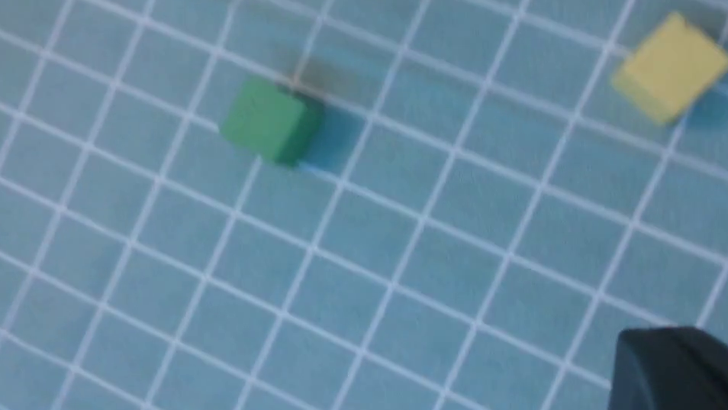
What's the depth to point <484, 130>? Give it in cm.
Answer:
35.4
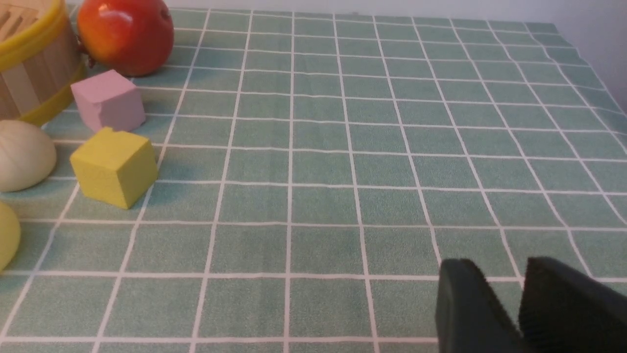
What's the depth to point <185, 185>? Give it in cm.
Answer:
31.2
